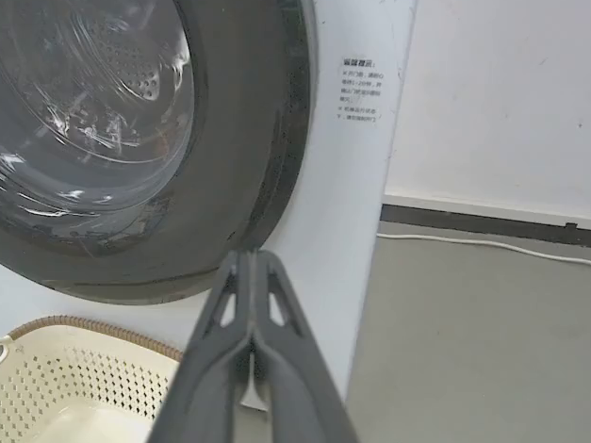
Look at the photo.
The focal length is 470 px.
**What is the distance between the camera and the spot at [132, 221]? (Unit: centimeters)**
I'd say 43.2 centimeters.

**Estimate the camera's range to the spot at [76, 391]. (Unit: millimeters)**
Around 621 millimeters.

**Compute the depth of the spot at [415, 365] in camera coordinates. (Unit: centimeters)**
About 73.8 centimeters.

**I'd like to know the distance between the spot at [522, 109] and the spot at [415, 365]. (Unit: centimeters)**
About 49.1 centimeters, straight-line.

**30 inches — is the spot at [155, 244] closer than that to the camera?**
yes

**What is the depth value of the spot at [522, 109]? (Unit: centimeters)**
The camera is 87.0 centimeters from the spot at [522, 109].

